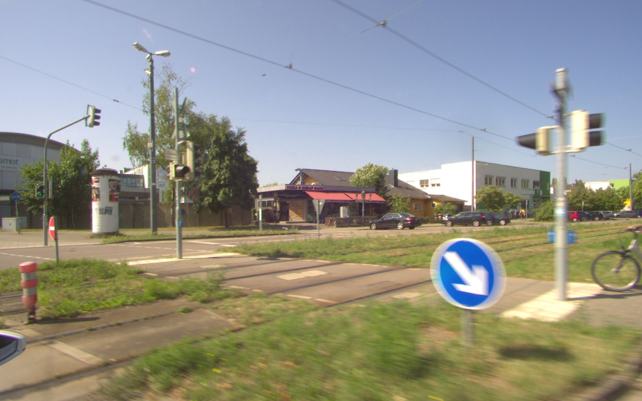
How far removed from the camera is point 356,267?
8.88 metres

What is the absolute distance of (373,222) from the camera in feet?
100.0

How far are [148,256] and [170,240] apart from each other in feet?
25.2

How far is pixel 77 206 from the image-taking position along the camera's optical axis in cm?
3012

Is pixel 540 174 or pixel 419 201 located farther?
pixel 540 174

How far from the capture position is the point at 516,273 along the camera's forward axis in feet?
25.0

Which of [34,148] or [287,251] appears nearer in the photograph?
[287,251]

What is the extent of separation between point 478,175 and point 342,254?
166 feet

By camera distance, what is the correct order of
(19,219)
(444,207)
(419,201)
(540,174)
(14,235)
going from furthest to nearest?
(540,174) → (419,201) → (444,207) → (19,219) → (14,235)

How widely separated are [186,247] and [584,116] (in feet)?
43.8

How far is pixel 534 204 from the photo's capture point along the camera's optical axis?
67.1 m

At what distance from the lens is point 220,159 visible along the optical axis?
28.0 meters

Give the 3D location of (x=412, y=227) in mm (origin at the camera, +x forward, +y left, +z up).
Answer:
(29035, -7971, -2288)

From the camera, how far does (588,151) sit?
532 centimetres

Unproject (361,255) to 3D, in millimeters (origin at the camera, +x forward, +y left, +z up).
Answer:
(11271, -1365, -1806)

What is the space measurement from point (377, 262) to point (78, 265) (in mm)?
7860

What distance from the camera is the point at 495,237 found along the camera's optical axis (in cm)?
1933

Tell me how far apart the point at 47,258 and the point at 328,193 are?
27.7 metres

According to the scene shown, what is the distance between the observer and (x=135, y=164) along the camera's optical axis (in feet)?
92.6

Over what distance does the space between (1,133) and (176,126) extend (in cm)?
3747

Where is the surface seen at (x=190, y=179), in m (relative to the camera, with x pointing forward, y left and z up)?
(10.41, 4.06, 0.62)

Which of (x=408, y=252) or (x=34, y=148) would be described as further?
(x=34, y=148)

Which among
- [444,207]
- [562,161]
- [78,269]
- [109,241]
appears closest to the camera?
[562,161]
